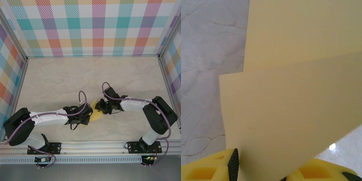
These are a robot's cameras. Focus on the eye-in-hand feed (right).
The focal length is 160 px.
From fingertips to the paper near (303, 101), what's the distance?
Estimated at 0.045 meters.
